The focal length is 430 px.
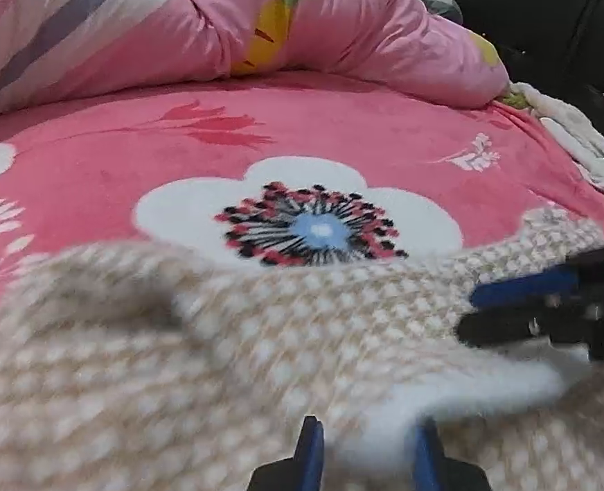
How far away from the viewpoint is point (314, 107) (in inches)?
20.26

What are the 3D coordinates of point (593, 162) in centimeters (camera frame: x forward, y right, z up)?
(58.9, 47.5, 16.3)

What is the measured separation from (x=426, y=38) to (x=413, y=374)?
688 mm

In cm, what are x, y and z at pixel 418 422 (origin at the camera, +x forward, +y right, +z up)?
(11.6, 3.4, -5.2)

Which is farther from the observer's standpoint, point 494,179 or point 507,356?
point 494,179

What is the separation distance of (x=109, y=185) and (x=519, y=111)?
0.732 m

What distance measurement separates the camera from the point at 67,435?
116 millimetres

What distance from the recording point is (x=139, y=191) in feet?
0.986

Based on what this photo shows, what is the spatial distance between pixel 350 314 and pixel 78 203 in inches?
8.79

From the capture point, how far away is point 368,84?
657mm

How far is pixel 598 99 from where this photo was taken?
0.780 meters

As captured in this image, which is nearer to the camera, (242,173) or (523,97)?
(242,173)

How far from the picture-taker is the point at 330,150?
40.9 centimetres

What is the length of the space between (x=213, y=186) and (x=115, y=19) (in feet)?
1.011

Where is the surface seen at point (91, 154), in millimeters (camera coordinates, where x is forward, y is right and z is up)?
(350, -190, 89)

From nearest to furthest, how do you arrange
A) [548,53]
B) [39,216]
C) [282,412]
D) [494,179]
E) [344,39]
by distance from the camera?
[282,412], [39,216], [494,179], [344,39], [548,53]

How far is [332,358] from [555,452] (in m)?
0.097

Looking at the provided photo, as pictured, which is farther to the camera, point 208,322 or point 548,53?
point 548,53

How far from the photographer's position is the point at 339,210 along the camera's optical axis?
1.028 ft

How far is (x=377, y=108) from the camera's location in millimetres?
559

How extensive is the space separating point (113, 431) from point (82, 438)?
1.1cm

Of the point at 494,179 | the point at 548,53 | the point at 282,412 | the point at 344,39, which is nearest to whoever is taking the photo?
the point at 282,412

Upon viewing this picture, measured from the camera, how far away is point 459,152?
477 millimetres
